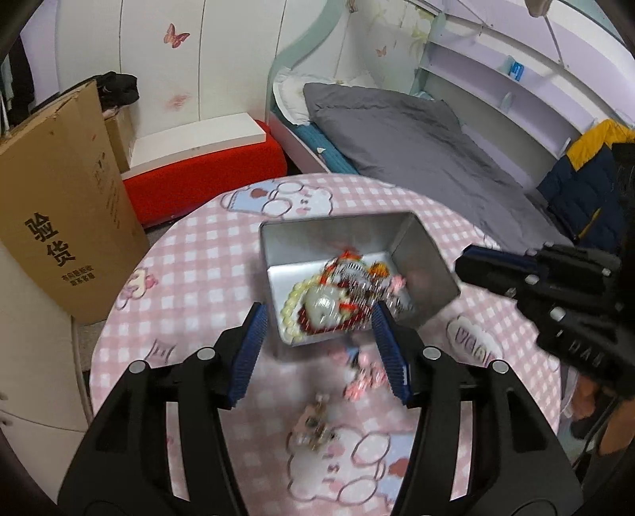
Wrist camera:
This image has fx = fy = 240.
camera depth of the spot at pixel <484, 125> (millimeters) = 1188
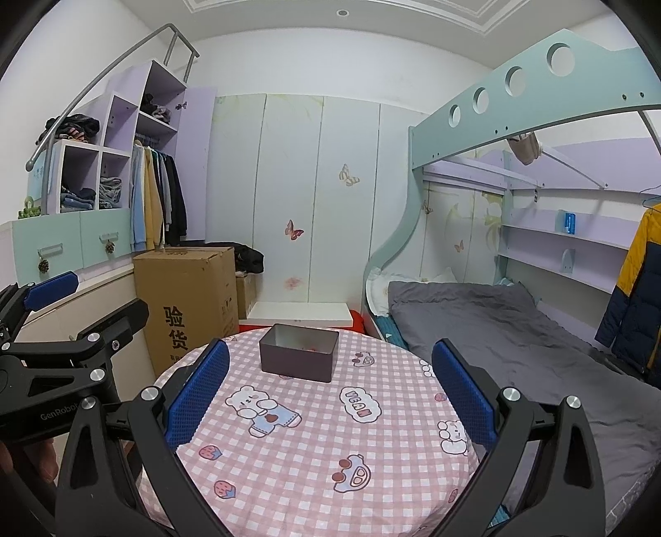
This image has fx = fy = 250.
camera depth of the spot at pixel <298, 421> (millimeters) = 340
